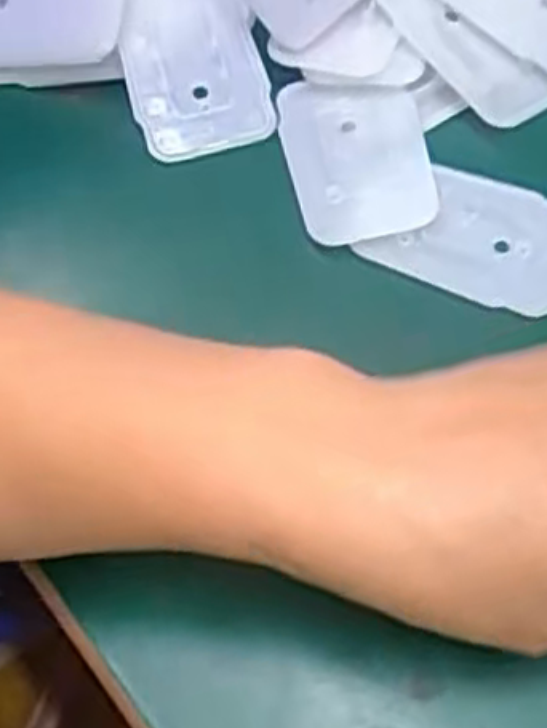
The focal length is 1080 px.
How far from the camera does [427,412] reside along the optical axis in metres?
0.249

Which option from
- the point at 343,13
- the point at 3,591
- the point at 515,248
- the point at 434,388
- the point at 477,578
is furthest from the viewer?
the point at 3,591

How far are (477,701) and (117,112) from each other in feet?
0.745

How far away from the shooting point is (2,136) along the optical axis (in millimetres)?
383

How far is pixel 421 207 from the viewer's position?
0.338m

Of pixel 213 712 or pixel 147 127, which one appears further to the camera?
pixel 147 127

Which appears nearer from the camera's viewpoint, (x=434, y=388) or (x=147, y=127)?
(x=434, y=388)

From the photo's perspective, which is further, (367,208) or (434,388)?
(367,208)

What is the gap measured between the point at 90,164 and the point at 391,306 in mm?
115

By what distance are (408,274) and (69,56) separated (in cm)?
14.3

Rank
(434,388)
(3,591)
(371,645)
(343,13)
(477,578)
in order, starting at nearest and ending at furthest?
(477,578), (434,388), (371,645), (343,13), (3,591)

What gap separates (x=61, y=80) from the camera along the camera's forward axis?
382 millimetres

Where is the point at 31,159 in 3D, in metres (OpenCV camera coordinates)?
(-0.081, -0.070, 0.377)

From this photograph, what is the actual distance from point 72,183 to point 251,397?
0.152 metres

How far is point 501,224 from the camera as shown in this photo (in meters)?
0.336

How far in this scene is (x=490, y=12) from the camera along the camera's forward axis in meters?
0.366

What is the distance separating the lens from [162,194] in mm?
365

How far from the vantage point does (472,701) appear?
0.887 feet

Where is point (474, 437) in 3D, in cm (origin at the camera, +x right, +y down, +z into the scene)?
(4.5, 1.7, 24.2)

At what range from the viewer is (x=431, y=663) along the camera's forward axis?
0.277 metres

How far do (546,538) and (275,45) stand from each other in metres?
0.211

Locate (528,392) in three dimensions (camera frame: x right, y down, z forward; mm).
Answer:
(59, 7, 247)

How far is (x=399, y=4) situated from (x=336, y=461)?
19.8 cm
